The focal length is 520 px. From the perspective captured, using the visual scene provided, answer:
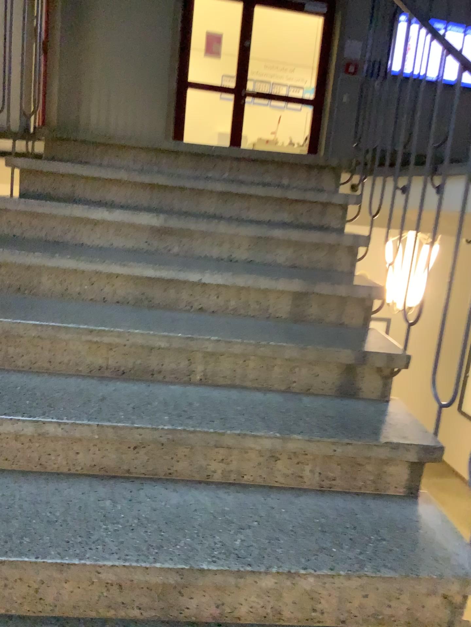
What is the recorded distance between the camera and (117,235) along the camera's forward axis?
2.15m

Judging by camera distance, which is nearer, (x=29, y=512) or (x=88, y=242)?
(x=29, y=512)

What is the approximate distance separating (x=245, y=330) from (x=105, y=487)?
0.67m

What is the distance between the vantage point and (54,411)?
136 centimetres

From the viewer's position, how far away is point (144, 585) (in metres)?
1.10

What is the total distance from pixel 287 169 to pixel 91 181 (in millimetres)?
941

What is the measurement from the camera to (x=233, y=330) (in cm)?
174

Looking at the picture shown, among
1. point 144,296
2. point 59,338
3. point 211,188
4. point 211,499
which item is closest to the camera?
point 211,499

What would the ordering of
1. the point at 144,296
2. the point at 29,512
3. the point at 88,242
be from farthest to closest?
1. the point at 88,242
2. the point at 144,296
3. the point at 29,512

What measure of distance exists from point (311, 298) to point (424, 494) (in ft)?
2.43

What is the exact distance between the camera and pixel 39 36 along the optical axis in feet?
8.54

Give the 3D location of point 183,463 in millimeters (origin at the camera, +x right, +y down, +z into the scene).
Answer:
(-134, 414, 1384)

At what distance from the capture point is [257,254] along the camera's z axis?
2.14 m

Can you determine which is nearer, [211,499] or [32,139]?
[211,499]

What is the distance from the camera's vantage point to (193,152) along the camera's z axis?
8.82 feet

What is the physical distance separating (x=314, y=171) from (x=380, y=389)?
1255mm

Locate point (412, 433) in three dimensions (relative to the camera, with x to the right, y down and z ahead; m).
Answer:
(0.50, 0.36, 1.46)

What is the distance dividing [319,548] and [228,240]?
1.35 meters

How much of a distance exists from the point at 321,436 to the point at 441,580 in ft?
1.39

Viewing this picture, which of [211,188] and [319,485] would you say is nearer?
[319,485]

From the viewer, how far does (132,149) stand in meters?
2.68

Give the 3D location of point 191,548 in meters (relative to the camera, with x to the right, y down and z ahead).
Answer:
(-0.09, 0.52, 1.12)

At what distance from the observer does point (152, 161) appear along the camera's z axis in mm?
2592
